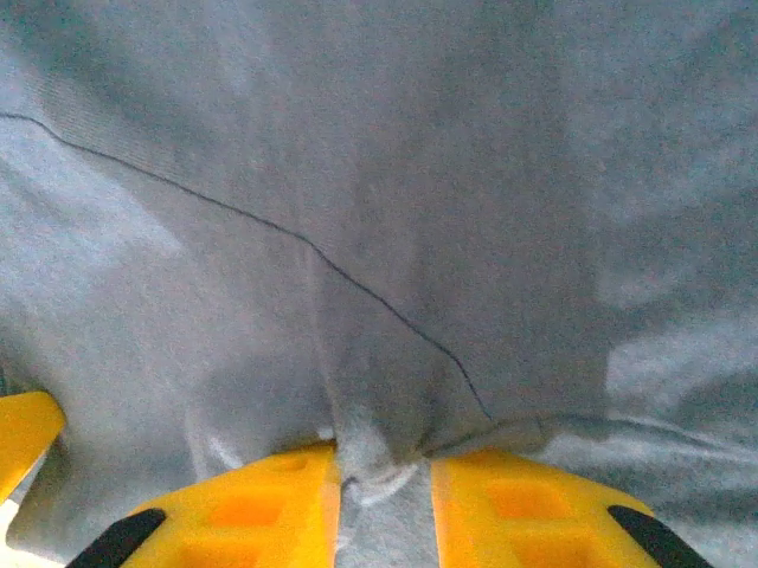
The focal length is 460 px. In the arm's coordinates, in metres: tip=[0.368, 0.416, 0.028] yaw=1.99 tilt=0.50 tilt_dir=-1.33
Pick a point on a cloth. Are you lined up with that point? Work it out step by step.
Cloth: pixel (367, 355)
Spot straight below the gripper: (386, 458)
Offset right in the picture: about -0.006 m
Offset up in the picture: about 0.020 m
Picture right, in the arm's axes = (cos(yaw), sin(yaw)) = (cos(1.99), sin(1.99)) = (-0.407, 0.913)
Picture up, in the arm's axes = (-sin(yaw), cos(yaw)) = (-0.913, -0.407)
Move = offset right * picture right + offset up * picture up = -0.006 * (-0.407, 0.913) + 0.020 * (-0.913, -0.407) = (-0.016, -0.014) m
Goal = tip + move = (0.368, 0.416) + (-0.016, -0.014) = (0.352, 0.402) m
Distance to move = sqrt((-0.016)^2 + (-0.014)^2) = 0.021 m
Lined up (within 0.02 m)? 0.021 >= 0.02, so no
